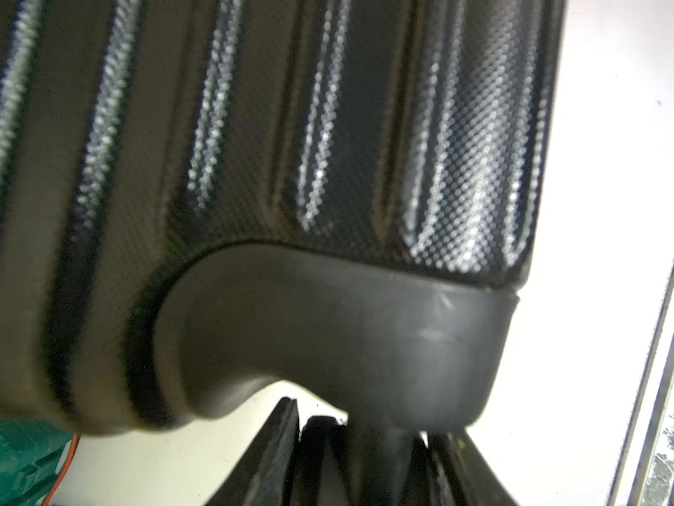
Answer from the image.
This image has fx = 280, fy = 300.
1. What's the camera depth reading for point (x=594, y=125)? Round it.
0.24 meters
2. How far is point (x=245, y=461) from where the picture was taken? Round it.
0.06 meters
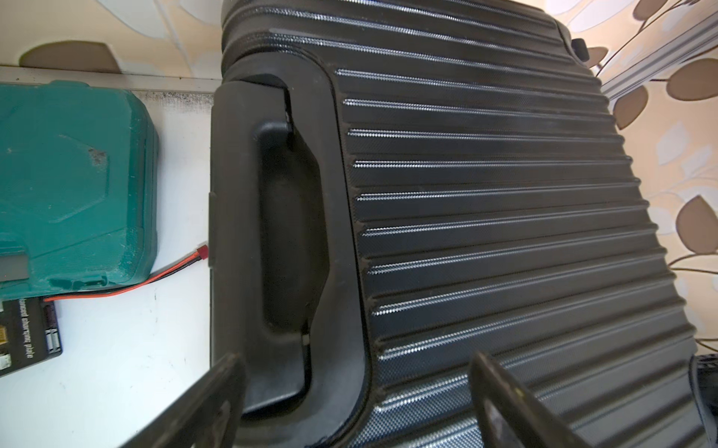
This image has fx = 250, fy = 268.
3. What's the camera depth reading for the suitcase located at (x=485, y=195)? Round it.
0.18 meters
4. How far is point (x=223, y=126) from where the picture was taken? Round it.
0.15 meters
